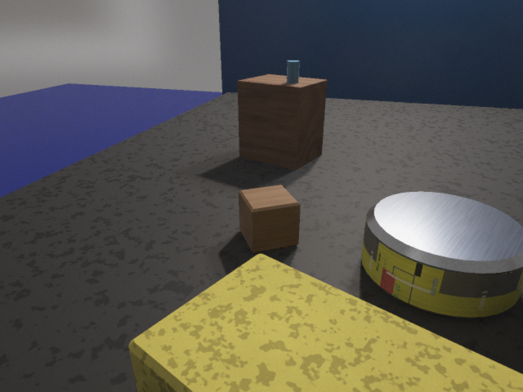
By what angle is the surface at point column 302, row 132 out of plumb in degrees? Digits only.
0
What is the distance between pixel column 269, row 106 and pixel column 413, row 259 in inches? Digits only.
8.9
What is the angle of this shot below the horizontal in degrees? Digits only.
25
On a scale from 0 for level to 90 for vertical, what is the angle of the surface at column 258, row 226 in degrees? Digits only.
90
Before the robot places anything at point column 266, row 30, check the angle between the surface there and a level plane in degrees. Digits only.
90
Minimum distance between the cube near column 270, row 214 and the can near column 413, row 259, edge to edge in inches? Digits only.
1.6
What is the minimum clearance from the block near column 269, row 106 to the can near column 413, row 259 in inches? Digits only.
5.4
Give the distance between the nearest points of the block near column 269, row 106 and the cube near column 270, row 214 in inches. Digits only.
4.3
